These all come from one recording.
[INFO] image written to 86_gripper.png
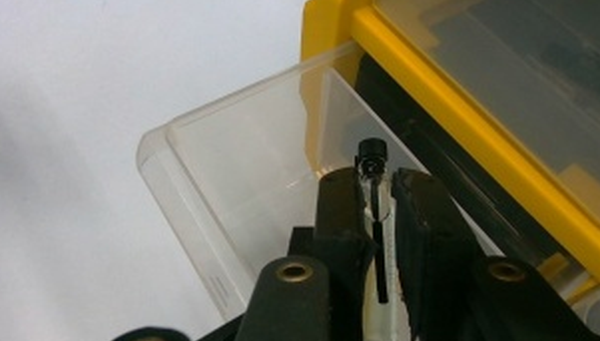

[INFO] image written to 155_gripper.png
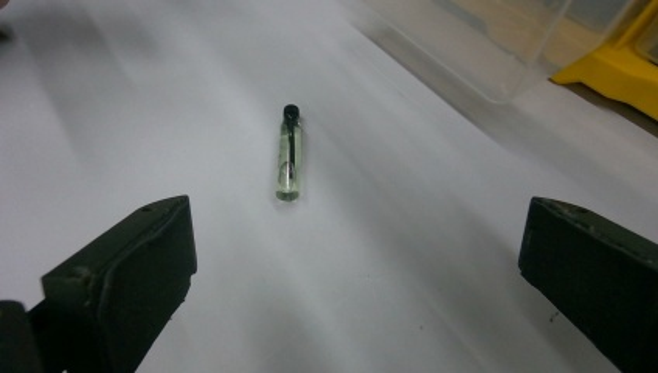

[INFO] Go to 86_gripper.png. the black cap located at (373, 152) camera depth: 0.094 m
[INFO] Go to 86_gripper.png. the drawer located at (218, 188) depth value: 0.196 m
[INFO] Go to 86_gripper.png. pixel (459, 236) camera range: 0.072 m
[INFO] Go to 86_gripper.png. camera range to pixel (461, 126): 0.140 m
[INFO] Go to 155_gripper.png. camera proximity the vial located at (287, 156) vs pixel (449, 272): pixel (449, 272)
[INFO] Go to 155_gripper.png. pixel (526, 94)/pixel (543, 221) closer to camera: pixel (543, 221)
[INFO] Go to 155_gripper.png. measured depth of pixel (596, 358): 0.116 m
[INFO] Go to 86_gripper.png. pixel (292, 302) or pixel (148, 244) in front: pixel (292, 302)
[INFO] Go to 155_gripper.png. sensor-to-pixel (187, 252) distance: 0.082 m
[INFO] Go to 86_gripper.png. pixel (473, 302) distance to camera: 0.066 m
